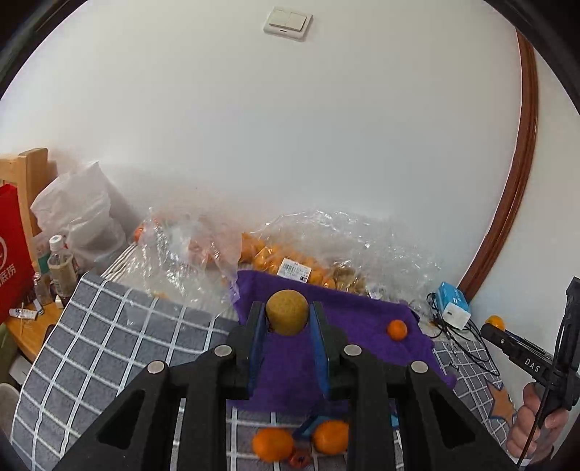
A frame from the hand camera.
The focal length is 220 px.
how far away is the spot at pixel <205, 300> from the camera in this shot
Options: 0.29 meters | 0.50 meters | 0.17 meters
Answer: 0.29 meters
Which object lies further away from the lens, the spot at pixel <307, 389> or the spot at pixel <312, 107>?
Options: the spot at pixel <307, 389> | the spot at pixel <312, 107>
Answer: the spot at pixel <312, 107>
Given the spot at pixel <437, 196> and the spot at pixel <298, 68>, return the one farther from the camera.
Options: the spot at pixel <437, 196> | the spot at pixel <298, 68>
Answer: the spot at pixel <437, 196>
